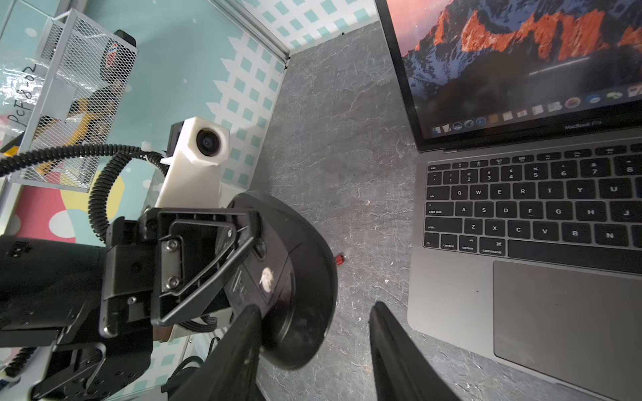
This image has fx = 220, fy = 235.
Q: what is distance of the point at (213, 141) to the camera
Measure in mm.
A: 194 mm
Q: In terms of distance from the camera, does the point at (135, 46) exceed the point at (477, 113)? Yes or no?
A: yes
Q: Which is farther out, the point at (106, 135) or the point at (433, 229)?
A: the point at (106, 135)
